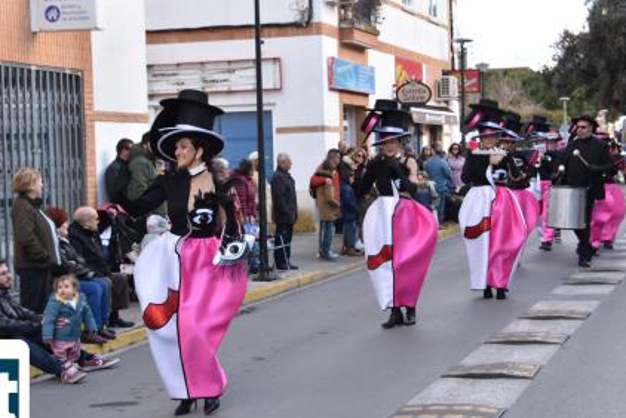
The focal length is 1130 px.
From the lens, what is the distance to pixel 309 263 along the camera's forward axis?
1724 centimetres

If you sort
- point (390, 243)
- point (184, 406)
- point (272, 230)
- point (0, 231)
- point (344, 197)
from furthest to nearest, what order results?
1. point (272, 230)
2. point (344, 197)
3. point (0, 231)
4. point (390, 243)
5. point (184, 406)

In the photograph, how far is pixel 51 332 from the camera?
29.0 feet

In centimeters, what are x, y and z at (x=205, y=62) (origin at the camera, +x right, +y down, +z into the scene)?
(-230, -313, 2427)

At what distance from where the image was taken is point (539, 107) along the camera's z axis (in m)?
75.5

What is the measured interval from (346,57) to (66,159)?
1184 cm

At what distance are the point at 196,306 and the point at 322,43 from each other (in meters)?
16.8

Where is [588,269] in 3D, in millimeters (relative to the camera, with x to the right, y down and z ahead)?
(3609, 788, 14813)

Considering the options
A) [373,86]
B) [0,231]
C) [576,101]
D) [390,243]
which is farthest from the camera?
[576,101]

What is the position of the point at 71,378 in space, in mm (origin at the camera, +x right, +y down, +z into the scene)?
(-1873, 1319, 8867)

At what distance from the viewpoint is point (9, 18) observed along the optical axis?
1330 centimetres

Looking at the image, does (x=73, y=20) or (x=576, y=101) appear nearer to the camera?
(x=73, y=20)

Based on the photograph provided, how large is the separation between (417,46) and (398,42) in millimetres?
1954

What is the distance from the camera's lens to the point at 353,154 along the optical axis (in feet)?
60.5

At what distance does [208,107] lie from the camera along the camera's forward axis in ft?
25.2

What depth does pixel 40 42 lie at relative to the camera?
13.9 meters

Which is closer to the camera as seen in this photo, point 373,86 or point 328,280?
point 328,280

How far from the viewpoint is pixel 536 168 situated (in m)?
18.1

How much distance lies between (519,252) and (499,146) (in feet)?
4.73

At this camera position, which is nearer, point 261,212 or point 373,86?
point 261,212

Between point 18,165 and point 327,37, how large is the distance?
11520mm

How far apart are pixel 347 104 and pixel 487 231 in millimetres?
14034

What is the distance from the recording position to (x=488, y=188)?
12044 millimetres
